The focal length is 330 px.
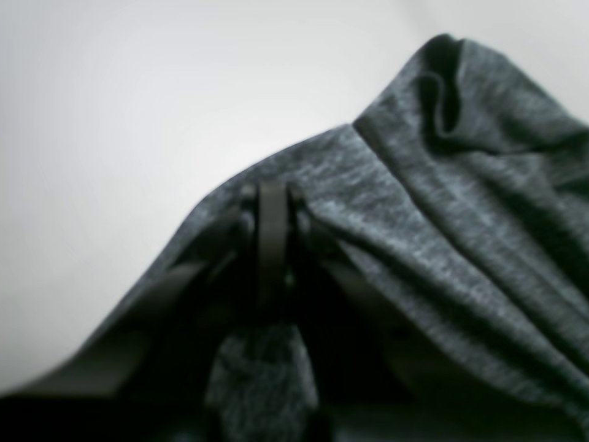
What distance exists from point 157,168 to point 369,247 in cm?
9.0

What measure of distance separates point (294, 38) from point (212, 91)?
5.0 centimetres

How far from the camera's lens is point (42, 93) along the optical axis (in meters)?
0.121

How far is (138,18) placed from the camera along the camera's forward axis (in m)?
0.140

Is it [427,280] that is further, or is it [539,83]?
[539,83]

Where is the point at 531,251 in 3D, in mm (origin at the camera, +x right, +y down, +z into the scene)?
(105, 14, 158)

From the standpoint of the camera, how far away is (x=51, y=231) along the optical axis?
10.9 centimetres

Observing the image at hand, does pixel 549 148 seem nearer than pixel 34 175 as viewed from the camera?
No

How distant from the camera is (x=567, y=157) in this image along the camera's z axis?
0.568ft

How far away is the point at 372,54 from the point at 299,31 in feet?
0.124

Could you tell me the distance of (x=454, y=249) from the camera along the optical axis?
150 millimetres

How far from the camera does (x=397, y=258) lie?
140 millimetres

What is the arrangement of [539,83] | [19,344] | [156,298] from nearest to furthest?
1. [156,298]
2. [19,344]
3. [539,83]

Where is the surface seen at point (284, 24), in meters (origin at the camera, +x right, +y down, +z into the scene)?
(-0.005, -0.094, 0.160)

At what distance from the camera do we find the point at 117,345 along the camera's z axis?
55 mm

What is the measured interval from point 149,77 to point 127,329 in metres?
0.114

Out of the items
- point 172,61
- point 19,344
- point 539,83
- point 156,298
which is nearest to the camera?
point 156,298

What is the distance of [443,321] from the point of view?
0.458 feet

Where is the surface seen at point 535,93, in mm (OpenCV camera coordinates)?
(118, -63, 174)

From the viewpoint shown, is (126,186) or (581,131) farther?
(581,131)

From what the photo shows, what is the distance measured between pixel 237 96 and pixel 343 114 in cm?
4.9

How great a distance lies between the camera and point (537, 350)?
5.55 inches
